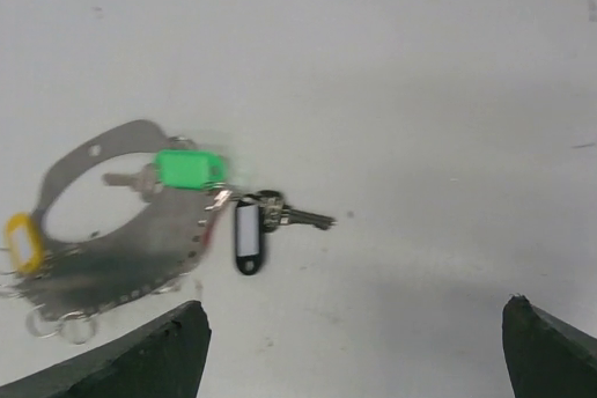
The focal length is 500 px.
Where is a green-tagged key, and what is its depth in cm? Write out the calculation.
Location: (189, 168)
Endpoints: (157, 168), (225, 171)
Apparent size = √((225 - 157)² + (171 - 168)²) = 68 px
Actual size ≈ 4.0 cm
Distance = focal length × actual size / apparent size = 500 × 4.0 / 68 = 29.4 cm
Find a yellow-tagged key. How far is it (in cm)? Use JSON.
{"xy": [24, 245], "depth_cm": 35.3}
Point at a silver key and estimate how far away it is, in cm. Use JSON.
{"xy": [141, 182], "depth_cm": 32.2}
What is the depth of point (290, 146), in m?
0.29
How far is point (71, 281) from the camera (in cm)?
33.6
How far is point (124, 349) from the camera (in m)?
0.10
